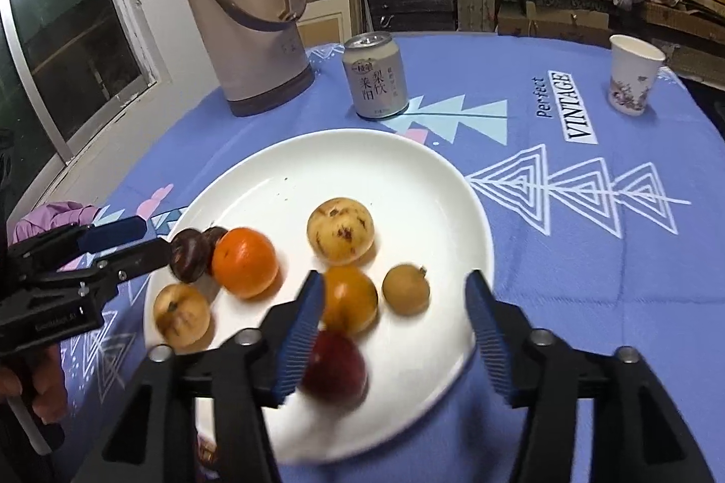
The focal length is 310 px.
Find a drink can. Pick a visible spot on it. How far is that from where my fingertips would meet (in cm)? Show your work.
Where the fingertips would meet: pixel (396, 286), depth ≈ 12.9 cm
Drink can: pixel (372, 58), depth ≈ 29.4 cm
Forward = object depth - fingertip depth = 29.4 - 12.9 = 16.5 cm
Right of the fingertips ≈ -2.3 cm
Down from the fingertips ≈ -18.2 cm
Total distance = sqrt(forward^2 + right^2 + down^2) = sqrt(16.5^2 + (-2.3)^2 + (-18.2)^2) = 24.7 cm
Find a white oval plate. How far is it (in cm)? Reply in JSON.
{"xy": [430, 220], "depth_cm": 21.3}
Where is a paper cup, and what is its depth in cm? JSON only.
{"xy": [638, 60], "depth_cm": 23.3}
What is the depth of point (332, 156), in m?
0.270
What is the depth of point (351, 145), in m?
0.264
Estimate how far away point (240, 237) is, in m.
0.182
